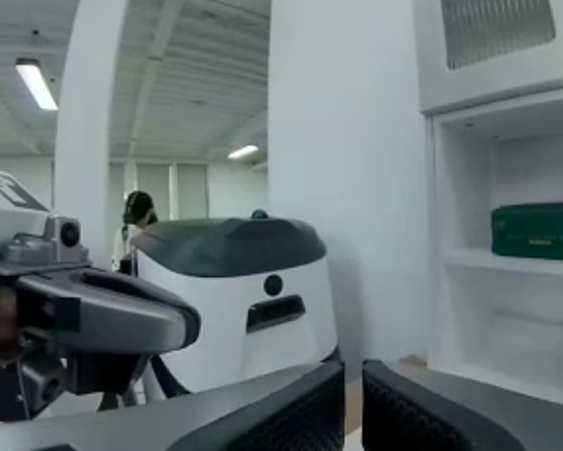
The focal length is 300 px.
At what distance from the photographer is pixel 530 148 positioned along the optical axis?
48.4 cm

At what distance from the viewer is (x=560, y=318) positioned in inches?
17.50

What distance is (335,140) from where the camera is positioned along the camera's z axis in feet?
3.642

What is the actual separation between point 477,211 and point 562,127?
0.241 m

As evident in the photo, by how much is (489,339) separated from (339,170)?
770mm

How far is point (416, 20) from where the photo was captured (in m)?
0.445

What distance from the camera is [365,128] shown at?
963 millimetres

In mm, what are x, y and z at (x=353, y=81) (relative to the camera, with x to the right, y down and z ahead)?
(245, -531, 1001)

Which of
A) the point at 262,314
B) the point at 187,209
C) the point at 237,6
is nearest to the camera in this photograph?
the point at 262,314

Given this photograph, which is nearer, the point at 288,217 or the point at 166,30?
the point at 288,217

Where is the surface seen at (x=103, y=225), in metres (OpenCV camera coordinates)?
(-0.758, 0.005, 1.247)

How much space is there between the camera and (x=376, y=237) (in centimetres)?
94.4

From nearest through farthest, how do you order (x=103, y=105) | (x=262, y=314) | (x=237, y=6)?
(x=262, y=314), (x=103, y=105), (x=237, y=6)

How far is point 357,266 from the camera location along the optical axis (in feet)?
3.407

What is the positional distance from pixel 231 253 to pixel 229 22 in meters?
2.216

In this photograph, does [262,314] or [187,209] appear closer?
[262,314]

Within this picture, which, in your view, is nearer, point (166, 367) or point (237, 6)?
point (166, 367)

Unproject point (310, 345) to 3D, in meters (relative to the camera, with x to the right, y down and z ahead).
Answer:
(0.070, 0.339, 0.816)

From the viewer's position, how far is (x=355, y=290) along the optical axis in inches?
41.35

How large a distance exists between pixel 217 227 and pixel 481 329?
683 mm

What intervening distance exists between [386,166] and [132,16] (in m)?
2.253

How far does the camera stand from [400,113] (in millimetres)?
823

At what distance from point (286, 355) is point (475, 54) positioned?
805 millimetres
